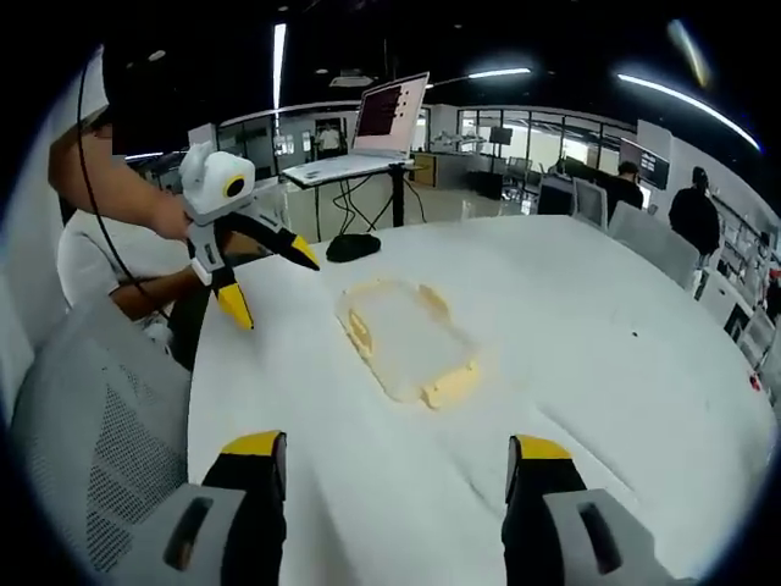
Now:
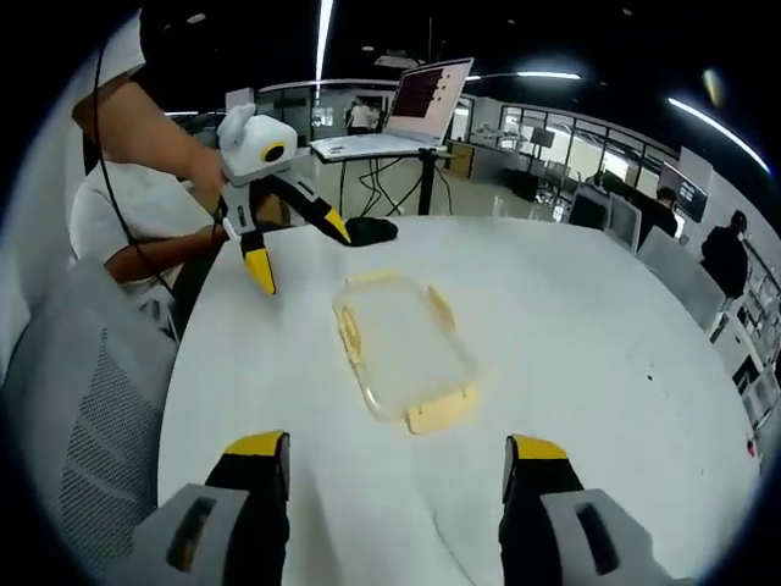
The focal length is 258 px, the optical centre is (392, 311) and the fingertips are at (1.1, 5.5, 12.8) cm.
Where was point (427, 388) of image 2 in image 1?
[436, 370]
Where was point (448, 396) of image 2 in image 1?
[455, 372]
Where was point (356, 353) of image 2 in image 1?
[369, 349]
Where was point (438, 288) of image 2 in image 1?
[431, 286]
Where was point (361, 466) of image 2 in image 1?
[391, 446]
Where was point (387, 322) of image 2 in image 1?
[389, 321]
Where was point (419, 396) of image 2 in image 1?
[430, 377]
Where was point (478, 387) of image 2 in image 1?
[481, 361]
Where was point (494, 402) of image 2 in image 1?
[498, 372]
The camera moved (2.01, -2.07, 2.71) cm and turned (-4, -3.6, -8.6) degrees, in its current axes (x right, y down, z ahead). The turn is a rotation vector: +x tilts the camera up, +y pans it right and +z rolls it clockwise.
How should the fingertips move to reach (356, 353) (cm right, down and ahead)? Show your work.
Same point in image 1: (369, 349)
Lens distortion: small
With the camera's turn undone = (369, 349) rotated by (4, 3.6, 8.6) degrees = (381, 328)
Disparity in x = 381 - 356 = 25 px
Pixels from centre = 381 - 392 = -11 px
Depth = (focal length * move right - pixels from centre * move ahead) / disparity = (258 * 2.01 - (-11) * 2.71) / 25 = (518.58 - (-29.81)) / 25 = 548.39 / 25 = 21.9 cm
Right of the camera = (x - centre x) * depth / focal length = (356 - 392) * 21.9 / 258 = -3.1 cm
Down from the camera = (y - centre y) * depth / focal length = (353 - 311) * 21.9 / 258 = 3.6 cm
From the fingertips = (right, down, depth) - fingertips = (-3.1, 3.6, 21.9) - (1.1, 5.5, 12.8) = (-4.2, -1.9, 9.1) cm
Between the fingers? no
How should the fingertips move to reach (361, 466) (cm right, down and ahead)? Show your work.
Same point in image 1: (391, 446)
Lens distortion: too large to triangulate
Estimated depth ~ 16.4 cm
Right of the camera ~ -2.2 cm
Down from the camera ~ 11.5 cm
From the fingertips = (right, down, depth) - fingertips = (-2.2, 11.5, 16.4) - (1.1, 5.5, 12.8) = (-3.3, 6.0, 3.6) cm
Between the fingers? no
